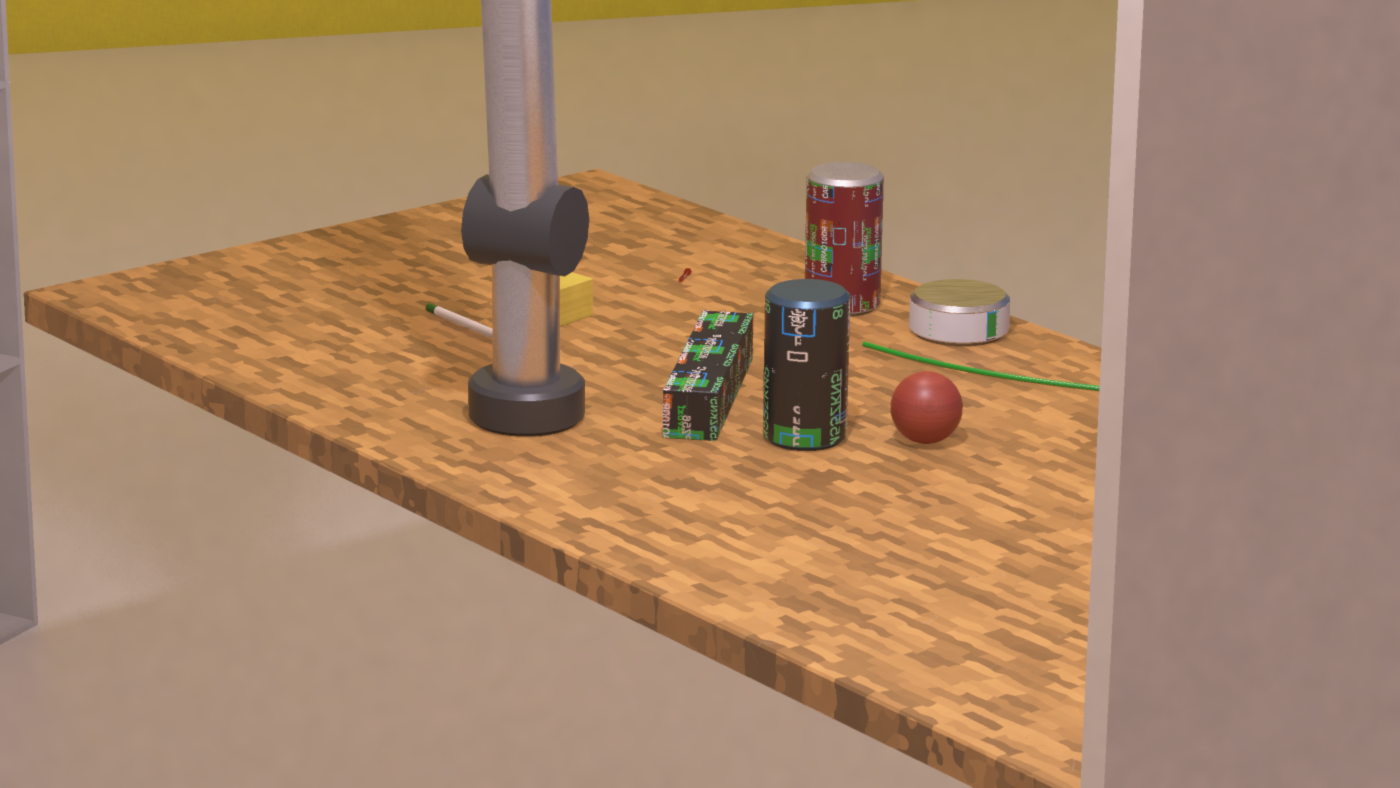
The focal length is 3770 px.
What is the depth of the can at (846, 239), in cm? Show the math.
Physical size ≈ 6.5 cm
Endpoints: (805, 238), (881, 240)
Size in the image = √((881 − 805)² + (240 − 238)²) = 76 px
Depth = focal length × physical size / size in the image = 3770 × 6.5 / 76 = 322.4 cm
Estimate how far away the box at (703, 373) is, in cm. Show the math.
Physical size ≈ 5.4 cm
Endpoints: (677, 362), (738, 388)
Size in the image = √((738 − 677)² + (388 − 362)²) = 66 px
Depth = focal length × physical size / size in the image = 3770 × 5.4 / 66 = 308.5 cm
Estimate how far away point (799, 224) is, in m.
5.623
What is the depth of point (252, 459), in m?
4.657
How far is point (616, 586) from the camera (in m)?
2.690
